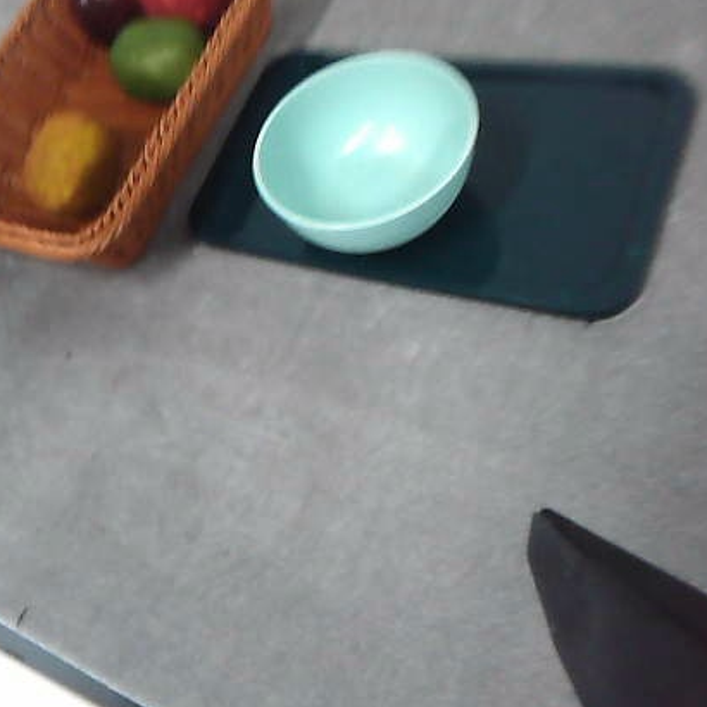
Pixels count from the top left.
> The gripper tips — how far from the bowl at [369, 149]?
37.5 cm
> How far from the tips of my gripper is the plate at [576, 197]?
35.7 cm
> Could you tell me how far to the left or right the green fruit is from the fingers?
left 5.7 cm
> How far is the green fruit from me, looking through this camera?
50.8 cm
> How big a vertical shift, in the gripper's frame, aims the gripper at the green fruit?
up 6.7 cm
